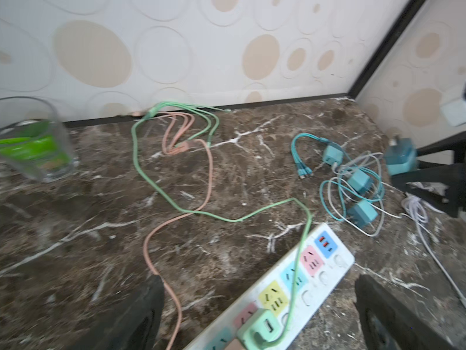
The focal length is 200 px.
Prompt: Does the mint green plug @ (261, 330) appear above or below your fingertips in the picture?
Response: The mint green plug @ (261, 330) appears below the fingertips in the picture.

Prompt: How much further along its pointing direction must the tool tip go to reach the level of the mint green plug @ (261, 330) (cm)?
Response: Roughly 5.5 cm ahead of the tips.

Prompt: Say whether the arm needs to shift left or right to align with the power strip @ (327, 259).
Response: For the power strip @ (327, 259), it's right.

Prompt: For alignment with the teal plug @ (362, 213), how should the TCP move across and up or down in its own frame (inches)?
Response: To line the gripper up with the teal plug @ (362, 213) in its own frame, it should move 8.3 in right and 6.3 in down.

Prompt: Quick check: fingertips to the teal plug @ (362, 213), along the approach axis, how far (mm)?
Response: 262 mm or so.

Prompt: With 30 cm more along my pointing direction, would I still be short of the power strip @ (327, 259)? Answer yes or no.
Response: No

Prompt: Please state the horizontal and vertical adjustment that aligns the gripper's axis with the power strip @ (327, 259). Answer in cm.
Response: To line the gripper up with the power strip @ (327, 259) in its own frame, it should move 11.1 cm right and 17.4 cm down.

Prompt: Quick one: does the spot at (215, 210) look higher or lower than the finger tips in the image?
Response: In the image, the spot at (215, 210) appears higher than the finger tips.

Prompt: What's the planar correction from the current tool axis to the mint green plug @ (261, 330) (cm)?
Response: It's 0.1 cm right and 14.7 cm down in the gripper's frame.

